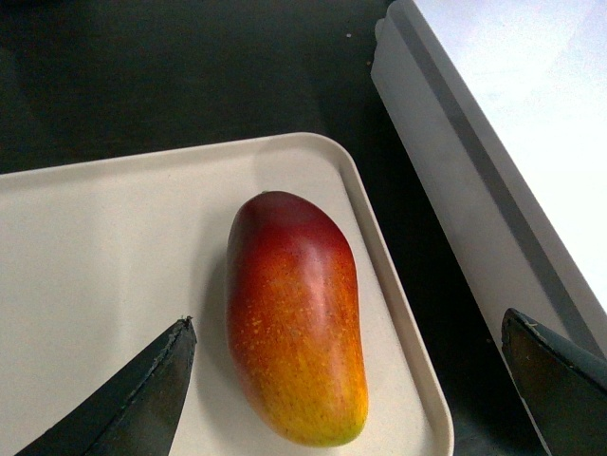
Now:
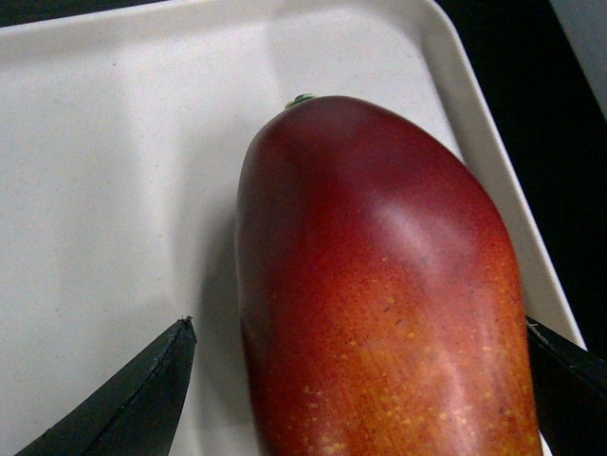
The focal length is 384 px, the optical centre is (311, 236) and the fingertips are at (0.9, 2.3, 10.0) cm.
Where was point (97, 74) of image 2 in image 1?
[159, 180]
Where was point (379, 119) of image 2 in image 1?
[296, 199]
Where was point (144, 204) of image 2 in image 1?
[178, 247]
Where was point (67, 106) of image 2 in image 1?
[142, 196]
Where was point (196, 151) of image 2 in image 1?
[209, 220]
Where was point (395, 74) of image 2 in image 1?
[323, 183]
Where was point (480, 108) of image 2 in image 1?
[364, 200]
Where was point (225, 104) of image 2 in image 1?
[226, 196]
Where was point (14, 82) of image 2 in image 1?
[115, 183]
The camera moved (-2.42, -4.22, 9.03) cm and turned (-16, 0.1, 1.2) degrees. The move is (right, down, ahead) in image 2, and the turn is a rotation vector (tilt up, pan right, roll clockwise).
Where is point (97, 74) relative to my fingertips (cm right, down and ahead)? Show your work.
Same point in image 1: (159, 180)
Lens distortion: small
Without the rotation = (159, 180) rotated by (16, -0.1, -1.2) degrees = (143, 66)
Shift in x = 143 - 97 = 46 px
Pixels from centre = 143 - 311 = -168 px
Depth = (focal length × move right - pixels from centre × move ahead) / shift = (384 × (-2.42) - (-168) × 9.03) / 46 = (-929.28 - (-1517.04)) / 46 = 587.76 / 46 = 12.8 cm
Right of the camera = (x - centre x) × depth / focal length = (97 - 311) × 12.8 / 384 = -7.1 cm
Down from the camera = (y - centre y) × depth / focal length = (74 - 236) × 12.8 / 384 = -5.4 cm
Offset = (right, down, depth) - fingertips = (-7.1, -5.4, 12.8) - (0.9, 2.3, 10.0) = (-8.0, -7.7, 2.8) cm
Between the fingers? no
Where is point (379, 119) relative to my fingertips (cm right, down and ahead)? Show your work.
Same point in image 1: (296, 199)
Lens distortion: small
Without the rotation = (296, 199) rotated by (16, -0.1, -1.2) degrees = (292, 85)
Shift in x = 292 - 379 = -87 px
Pixels from centre = 292 - 311 = -19 px
Depth = (focal length × move right - pixels from centre × move ahead) / shift = (384 × (-2.42) - (-19) × 9.03) / (-87) = (-929.28 - (-171.57)) / (-87) = -757.71 / (-87) = 8.7 cm
Right of the camera = (x - centre x) × depth / focal length = (379 - 311) × 8.7 / 384 = 1.5 cm
Down from the camera = (y - centre y) × depth / focal length = (119 - 236) × 8.7 / 384 = -2.7 cm
Offset = (right, down, depth) - fingertips = (1.5, -2.7, 8.7) - (0.9, 2.3, 10.0) = (0.6, -5.0, -1.3) cm
Between the fingers? no
